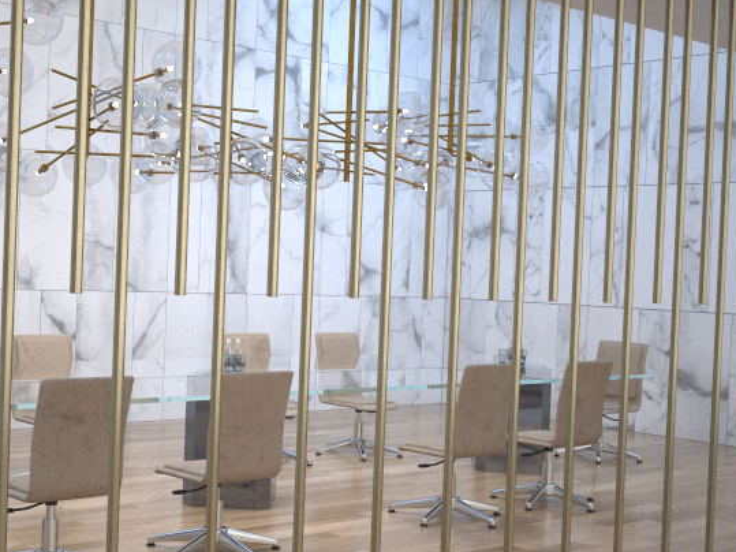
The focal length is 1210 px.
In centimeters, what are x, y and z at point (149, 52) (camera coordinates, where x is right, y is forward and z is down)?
(-208, 1145, -213)

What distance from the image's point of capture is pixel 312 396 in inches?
513

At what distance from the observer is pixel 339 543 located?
22.3 ft

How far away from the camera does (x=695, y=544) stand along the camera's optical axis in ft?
23.9

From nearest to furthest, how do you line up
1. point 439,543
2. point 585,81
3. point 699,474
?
point 585,81
point 439,543
point 699,474

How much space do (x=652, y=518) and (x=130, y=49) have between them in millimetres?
6476

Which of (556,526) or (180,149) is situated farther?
(556,526)

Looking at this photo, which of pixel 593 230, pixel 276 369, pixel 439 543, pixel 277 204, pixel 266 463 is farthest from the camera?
pixel 593 230

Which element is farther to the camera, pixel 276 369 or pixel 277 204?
pixel 276 369

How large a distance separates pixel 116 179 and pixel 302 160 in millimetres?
1198

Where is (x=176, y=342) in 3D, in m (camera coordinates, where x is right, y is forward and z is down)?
(-1.88, 11.76, 0.65)

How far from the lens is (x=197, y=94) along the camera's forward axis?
23.3 ft

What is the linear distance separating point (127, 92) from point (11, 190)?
315 millimetres

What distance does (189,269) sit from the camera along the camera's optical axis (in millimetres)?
11838

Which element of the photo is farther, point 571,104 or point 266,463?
point 571,104

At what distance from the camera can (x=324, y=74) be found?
42.7 ft

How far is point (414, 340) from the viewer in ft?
46.3

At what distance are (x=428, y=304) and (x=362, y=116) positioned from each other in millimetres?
11569

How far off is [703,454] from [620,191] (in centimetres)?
297

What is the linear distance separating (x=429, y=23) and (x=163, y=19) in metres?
3.74

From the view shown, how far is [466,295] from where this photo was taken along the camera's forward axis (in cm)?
1423

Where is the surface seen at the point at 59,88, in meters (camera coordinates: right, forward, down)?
(-2.79, 10.77, -1.70)

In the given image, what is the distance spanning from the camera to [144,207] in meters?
11.4
